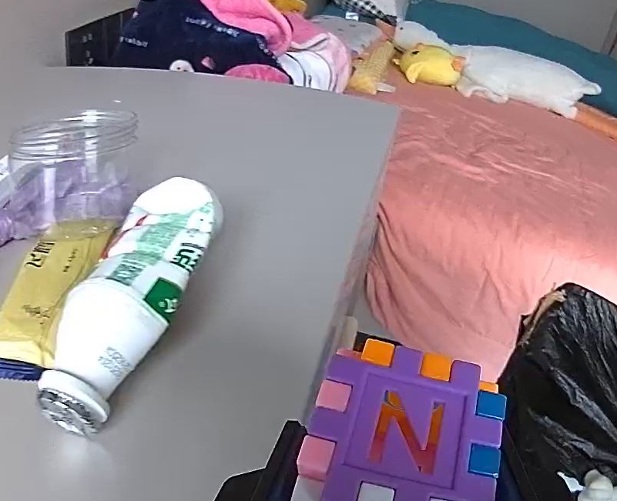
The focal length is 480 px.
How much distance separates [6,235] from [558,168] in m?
1.221

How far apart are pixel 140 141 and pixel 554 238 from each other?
79.9 cm

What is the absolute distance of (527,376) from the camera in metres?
0.447

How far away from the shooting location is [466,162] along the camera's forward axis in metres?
1.050

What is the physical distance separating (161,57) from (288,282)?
0.533 metres

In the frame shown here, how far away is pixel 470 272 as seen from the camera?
901mm

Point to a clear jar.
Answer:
(74, 168)

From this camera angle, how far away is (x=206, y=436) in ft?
0.611

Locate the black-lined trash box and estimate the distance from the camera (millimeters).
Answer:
(610, 393), 410 millimeters

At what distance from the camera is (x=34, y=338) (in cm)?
19.1

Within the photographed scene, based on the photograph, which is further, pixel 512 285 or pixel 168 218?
pixel 512 285

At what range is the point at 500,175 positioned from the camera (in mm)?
1033

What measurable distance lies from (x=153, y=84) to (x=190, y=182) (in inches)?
12.01

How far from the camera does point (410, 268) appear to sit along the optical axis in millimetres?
933

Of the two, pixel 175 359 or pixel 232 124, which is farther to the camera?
pixel 232 124

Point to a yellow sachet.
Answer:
(38, 293)

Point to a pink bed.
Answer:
(548, 222)

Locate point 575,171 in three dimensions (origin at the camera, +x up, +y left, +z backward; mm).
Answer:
(240, -704, -1132)

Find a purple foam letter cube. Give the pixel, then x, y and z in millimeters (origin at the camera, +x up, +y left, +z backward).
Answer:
(406, 445), at (-38, -18, -85)

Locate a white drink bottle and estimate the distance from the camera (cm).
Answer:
(139, 299), 19.0 cm

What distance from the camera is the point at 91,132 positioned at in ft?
0.815

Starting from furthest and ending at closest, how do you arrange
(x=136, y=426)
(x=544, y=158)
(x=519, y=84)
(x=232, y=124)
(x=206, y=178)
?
1. (x=519, y=84)
2. (x=544, y=158)
3. (x=232, y=124)
4. (x=206, y=178)
5. (x=136, y=426)

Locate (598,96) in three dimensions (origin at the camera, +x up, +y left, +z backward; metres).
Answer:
(0.655, -1.084, -1.550)
